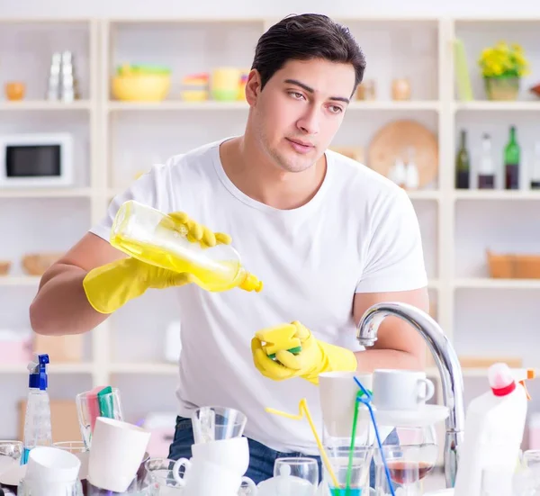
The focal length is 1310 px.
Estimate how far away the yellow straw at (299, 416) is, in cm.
241.2
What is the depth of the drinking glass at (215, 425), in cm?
266.6
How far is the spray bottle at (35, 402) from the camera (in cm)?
294.8
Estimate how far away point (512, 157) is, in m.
6.415
